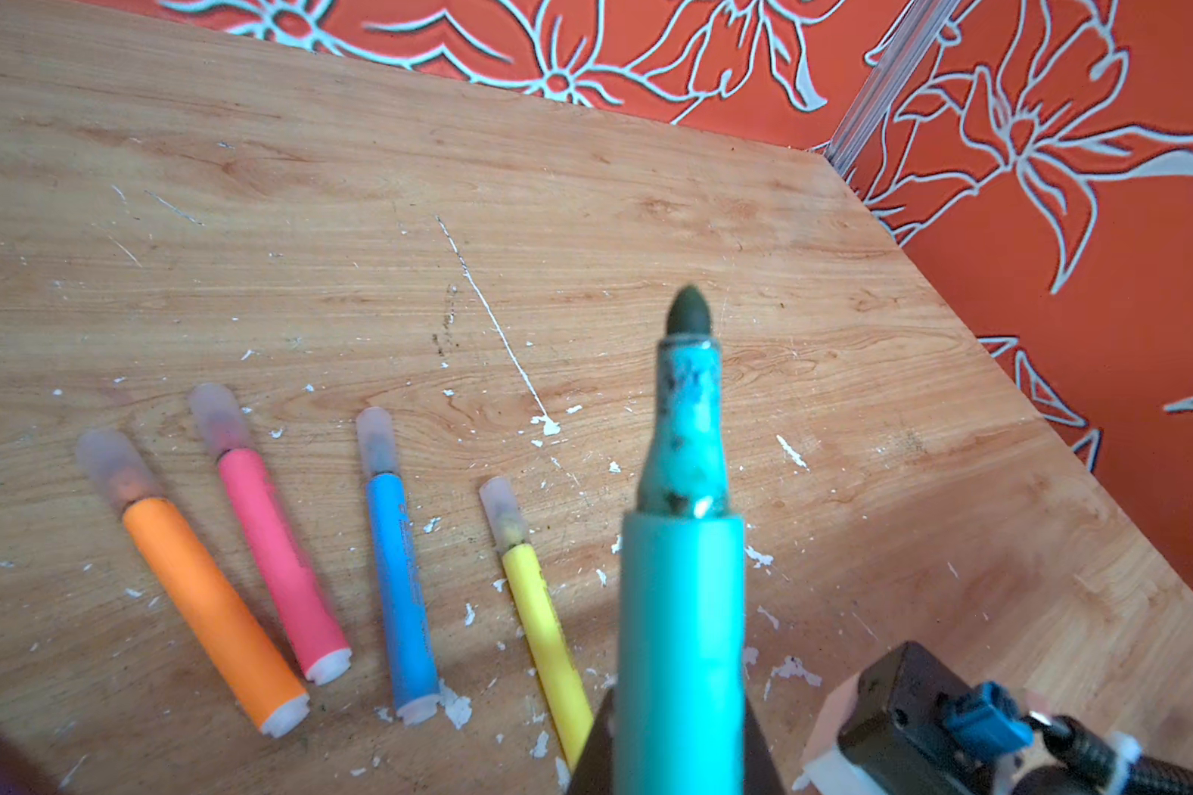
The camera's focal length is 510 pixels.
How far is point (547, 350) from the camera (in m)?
0.33
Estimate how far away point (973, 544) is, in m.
0.39
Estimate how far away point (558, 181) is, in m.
0.44
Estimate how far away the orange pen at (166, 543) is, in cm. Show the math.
Actual span ~ 13.7 cm
Opposite edges: (88, 432), (294, 727)
Span in pixels = sqrt((294 - 88)**2 + (727 - 432)**2) = 360 px
Distance = focal length * actual span / span in pixels = 510 * 13.7 / 360 = 19.4 cm
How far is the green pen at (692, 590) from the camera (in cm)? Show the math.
Actual span ~ 1.4 cm
Opposite edges: (621, 589), (743, 591)
Span in pixels = sqrt((743 - 621)**2 + (591 - 589)**2) = 122 px
Distance = focal length * actual span / span in pixels = 510 * 1.4 / 122 = 5.9 cm
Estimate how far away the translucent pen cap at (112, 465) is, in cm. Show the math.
Actual span ~ 3.2 cm
Opposite edges: (89, 431), (137, 500)
Span in pixels = sqrt((137 - 89)**2 + (500 - 431)**2) = 84 px
Distance = focal length * actual span / span in pixels = 510 * 3.2 / 84 = 19.4 cm
